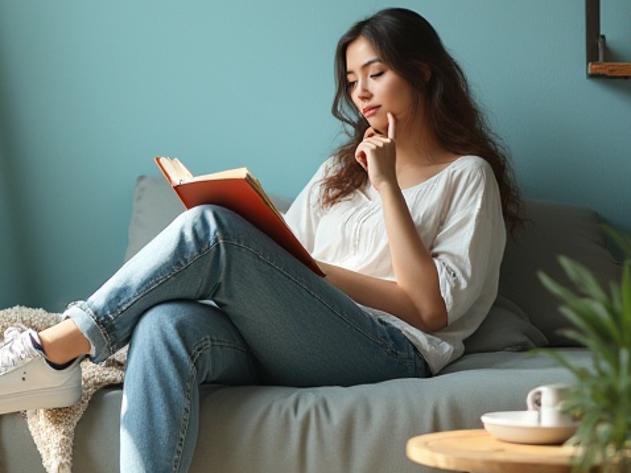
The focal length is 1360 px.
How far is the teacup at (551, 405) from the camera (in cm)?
185.1
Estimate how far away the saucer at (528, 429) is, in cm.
185.7
